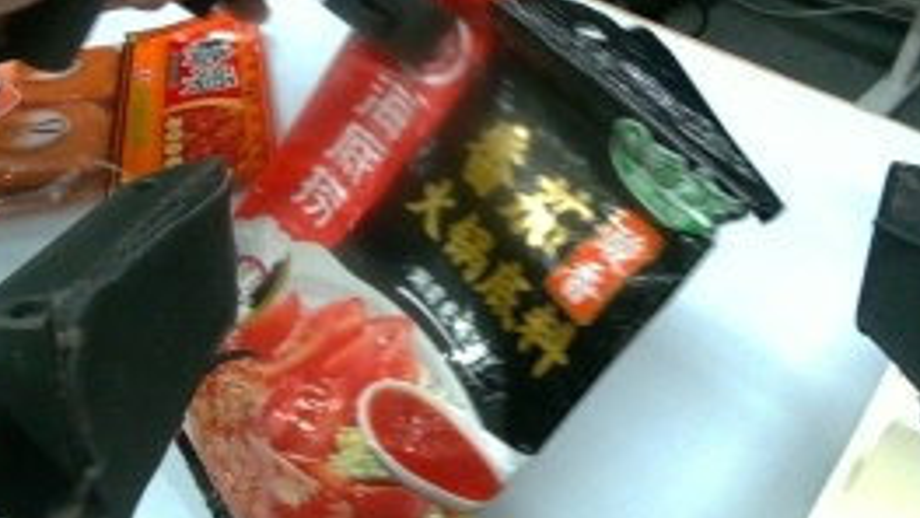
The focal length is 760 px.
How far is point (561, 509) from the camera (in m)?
0.276
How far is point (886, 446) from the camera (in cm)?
28.3
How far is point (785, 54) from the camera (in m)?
1.849
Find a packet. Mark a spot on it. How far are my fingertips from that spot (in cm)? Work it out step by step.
Where the fingertips would meet: at (530, 207), depth: about 11.2 cm
Packet: at (501, 190), depth: about 23.1 cm
Ahead = object depth - fingertip depth = 23.1 - 11.2 = 11.9 cm
Right of the fingertips: about 0.1 cm
Down from the fingertips: about 0.2 cm
Distance = sqrt(ahead^2 + right^2 + down^2) = sqrt(11.9^2 + 0.1^2 + 0.2^2) = 11.9 cm
